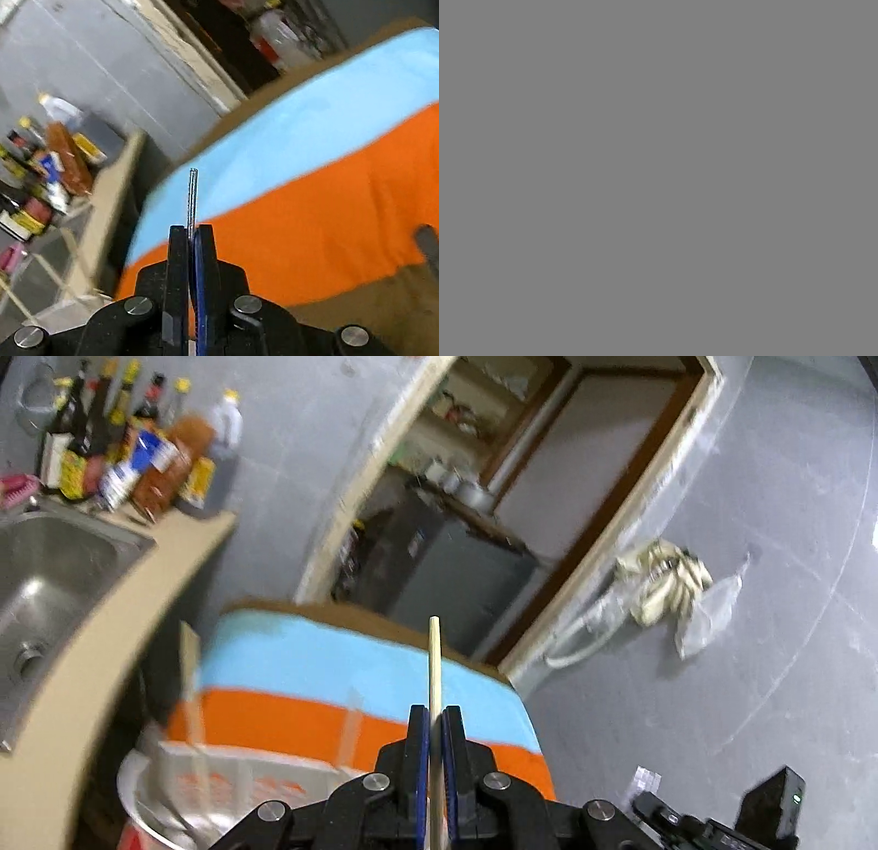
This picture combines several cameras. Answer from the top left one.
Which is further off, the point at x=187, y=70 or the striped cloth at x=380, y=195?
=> The point at x=187, y=70 is deeper.
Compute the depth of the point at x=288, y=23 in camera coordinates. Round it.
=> Roughly 159 centimeters.
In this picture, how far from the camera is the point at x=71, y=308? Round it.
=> 32 centimeters or so.
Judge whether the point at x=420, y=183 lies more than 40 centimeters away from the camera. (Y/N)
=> N.
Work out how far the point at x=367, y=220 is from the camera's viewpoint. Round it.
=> 30 centimeters, roughly.
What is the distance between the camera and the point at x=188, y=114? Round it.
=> Somewhere near 87 centimeters.
